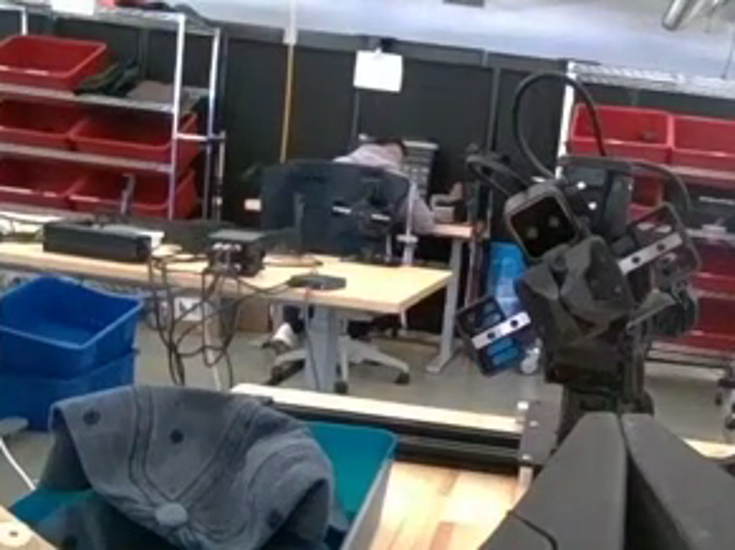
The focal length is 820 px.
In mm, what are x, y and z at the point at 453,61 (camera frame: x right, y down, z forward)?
(504, -1216, 4736)

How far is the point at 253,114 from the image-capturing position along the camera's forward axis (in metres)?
4.951

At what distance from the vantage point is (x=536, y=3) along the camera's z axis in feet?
15.991

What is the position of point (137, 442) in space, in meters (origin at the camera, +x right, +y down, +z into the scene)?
(-0.132, 0.101, 0.520)

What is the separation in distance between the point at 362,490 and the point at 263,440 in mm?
132

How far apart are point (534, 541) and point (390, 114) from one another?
15.817 ft

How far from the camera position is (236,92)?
496.9 centimetres

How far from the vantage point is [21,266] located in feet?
7.534

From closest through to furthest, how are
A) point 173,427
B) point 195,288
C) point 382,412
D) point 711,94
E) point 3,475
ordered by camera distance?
point 173,427, point 382,412, point 195,288, point 3,475, point 711,94

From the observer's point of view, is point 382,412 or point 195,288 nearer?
point 382,412

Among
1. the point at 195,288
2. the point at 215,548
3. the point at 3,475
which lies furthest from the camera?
the point at 3,475

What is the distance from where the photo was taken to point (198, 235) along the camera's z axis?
2.590m

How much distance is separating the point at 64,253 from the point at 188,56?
2.847 meters

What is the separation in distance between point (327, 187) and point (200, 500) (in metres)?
2.562

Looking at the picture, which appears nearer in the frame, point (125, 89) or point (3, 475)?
point (3, 475)

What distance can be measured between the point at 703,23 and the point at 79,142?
361.4 cm

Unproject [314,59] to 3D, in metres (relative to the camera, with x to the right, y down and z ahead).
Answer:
(-0.271, -1.222, 4.881)

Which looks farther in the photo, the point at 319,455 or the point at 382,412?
the point at 382,412

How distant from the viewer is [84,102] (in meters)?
4.819

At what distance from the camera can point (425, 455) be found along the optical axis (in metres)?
0.773

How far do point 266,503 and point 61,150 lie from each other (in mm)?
4791

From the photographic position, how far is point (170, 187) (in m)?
4.845

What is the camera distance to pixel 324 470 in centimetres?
47.9
